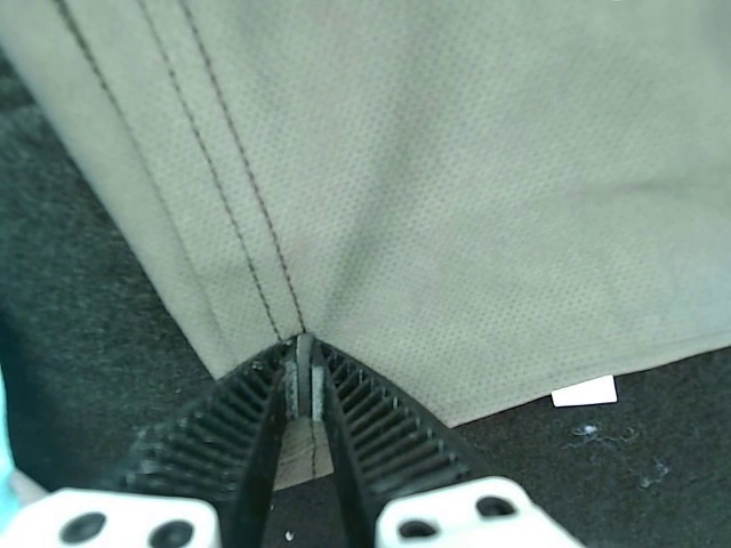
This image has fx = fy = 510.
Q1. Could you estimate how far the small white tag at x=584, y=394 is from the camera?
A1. 0.163 m

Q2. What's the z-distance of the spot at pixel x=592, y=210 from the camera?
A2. 0.145 m

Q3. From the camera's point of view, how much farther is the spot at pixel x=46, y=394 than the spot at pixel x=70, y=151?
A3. 0.022 m

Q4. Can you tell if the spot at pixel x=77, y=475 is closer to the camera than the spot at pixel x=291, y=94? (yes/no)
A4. no

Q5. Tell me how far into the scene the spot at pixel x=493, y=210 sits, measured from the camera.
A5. 0.142 m

